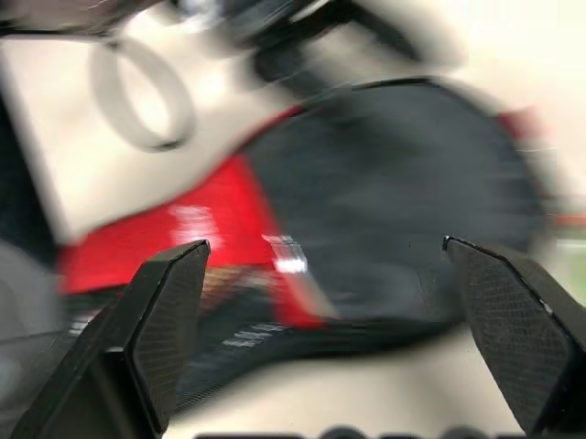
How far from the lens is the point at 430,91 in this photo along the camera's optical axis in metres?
0.22

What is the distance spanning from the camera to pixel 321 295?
0.609 ft

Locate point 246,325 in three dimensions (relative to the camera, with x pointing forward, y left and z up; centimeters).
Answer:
(18.2, 2.1, -5.4)

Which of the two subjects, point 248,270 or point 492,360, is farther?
point 248,270

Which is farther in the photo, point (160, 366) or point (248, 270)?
point (248, 270)

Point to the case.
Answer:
[365,209]

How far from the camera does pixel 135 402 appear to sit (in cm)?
6.4

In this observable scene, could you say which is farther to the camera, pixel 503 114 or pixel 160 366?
pixel 503 114

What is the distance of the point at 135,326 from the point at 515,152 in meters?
0.22

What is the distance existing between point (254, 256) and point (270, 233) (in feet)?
0.06

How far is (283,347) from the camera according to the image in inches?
7.02

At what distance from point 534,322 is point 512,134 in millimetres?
178

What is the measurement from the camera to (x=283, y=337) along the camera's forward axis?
179 millimetres

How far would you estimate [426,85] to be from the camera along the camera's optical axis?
0.23m

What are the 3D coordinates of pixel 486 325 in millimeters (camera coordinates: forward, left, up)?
(85, -47, -25)

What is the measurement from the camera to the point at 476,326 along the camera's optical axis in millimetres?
90

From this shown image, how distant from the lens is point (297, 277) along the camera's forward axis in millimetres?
192
